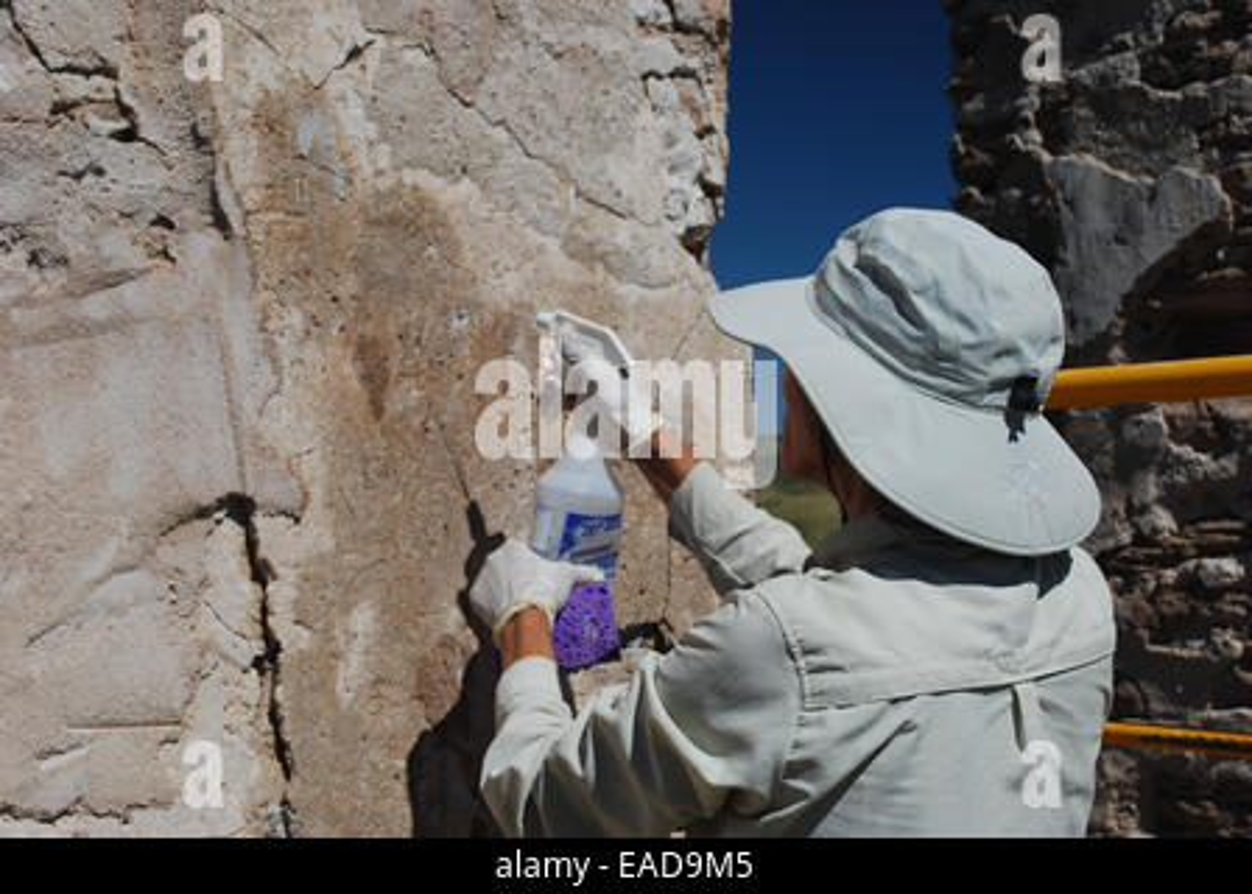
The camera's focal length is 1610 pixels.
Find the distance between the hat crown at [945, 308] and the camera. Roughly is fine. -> 4 ft
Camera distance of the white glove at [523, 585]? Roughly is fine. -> 5 ft
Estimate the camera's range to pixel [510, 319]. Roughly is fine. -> 5 ft
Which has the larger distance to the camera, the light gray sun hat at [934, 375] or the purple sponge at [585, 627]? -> The purple sponge
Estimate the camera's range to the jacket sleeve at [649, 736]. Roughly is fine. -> 4 ft
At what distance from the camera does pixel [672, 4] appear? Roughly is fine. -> 6 ft
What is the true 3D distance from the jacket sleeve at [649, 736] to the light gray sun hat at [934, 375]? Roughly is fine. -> 1 ft
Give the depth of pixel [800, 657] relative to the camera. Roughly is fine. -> 4 ft
